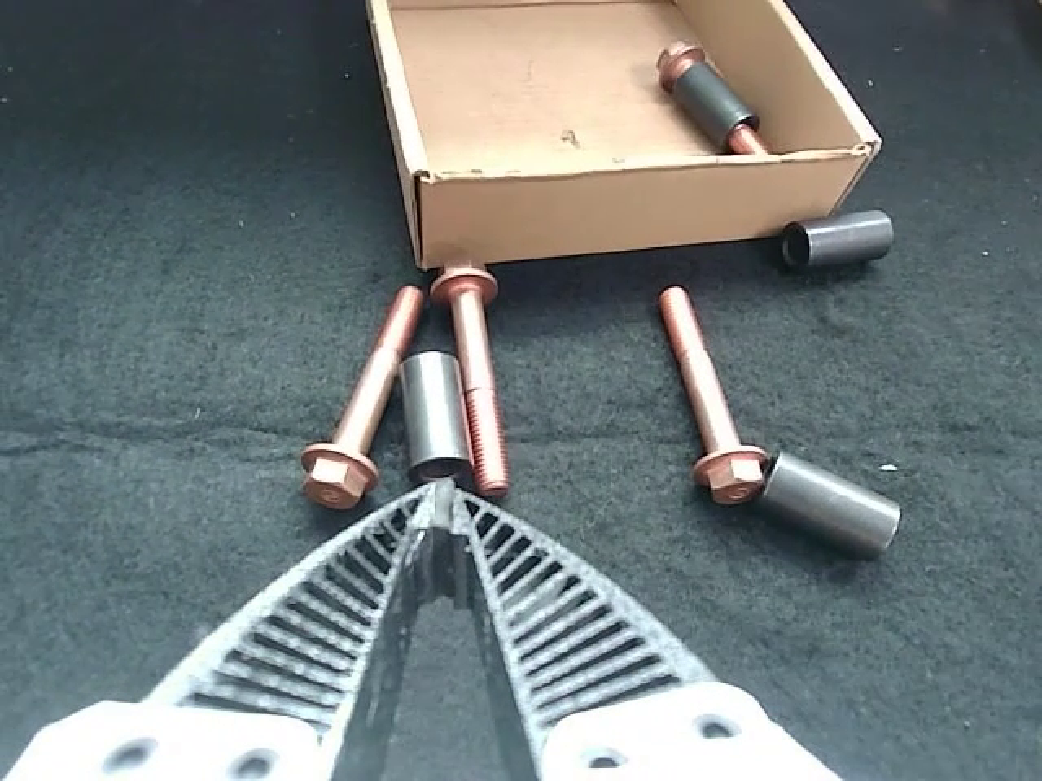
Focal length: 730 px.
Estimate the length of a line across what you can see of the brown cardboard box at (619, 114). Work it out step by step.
True size ≈ 18.2 cm
Opposite edges: (394, 134), (848, 95)
Apparent size = √((848 − 394)² + (134 − 95)²) = 456 px
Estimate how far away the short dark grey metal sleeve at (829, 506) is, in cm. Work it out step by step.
True size ≈ 1.8 cm
Opposite edges: (816, 534), (843, 480)
Apparent size = √((843 − 816)² + (534 − 480)²) = 60 px
Depth = focal length × true size / apparent size = 730 × 1.8 / 60 = 21.9 cm
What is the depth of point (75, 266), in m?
0.278
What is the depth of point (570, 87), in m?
0.362
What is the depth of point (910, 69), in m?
0.387
